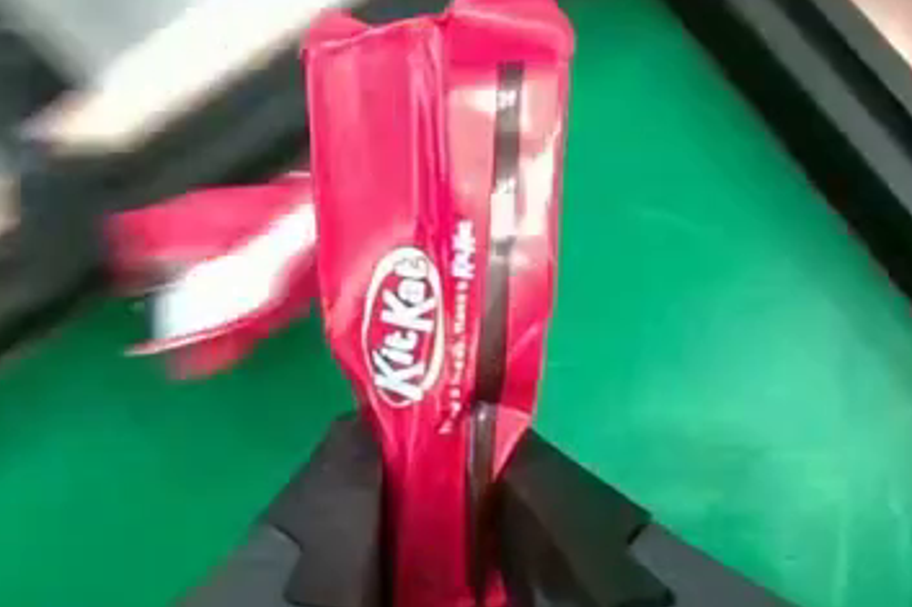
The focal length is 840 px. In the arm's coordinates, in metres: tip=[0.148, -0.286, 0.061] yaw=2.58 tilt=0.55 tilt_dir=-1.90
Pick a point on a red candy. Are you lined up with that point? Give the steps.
Red candy: pixel (448, 334)
Where the gripper would land: (463, 454)
Gap right in the picture ≈ 0.002 m
Gap up in the picture ≈ 0.012 m
Picture right, in the arm's axes = (cos(yaw), sin(yaw)) = (cos(2.58), sin(2.58)) = (-0.846, 0.533)
Picture up, in the arm's axes = (-sin(yaw), cos(yaw)) = (-0.533, -0.846)
Move = gap right × picture right + gap up × picture up = 0.002 × (-0.846, 0.533) + 0.012 × (-0.533, -0.846) = (-0.008, -0.009) m
New position = tip + move = (0.148, -0.286) + (-0.008, -0.009) = (0.140, -0.295) m
Length of the move = √((-0.008)² + (-0.009)²) = 0.012 m
Lined up (within 0.02 m)? 0.012 < 0.02, so yes
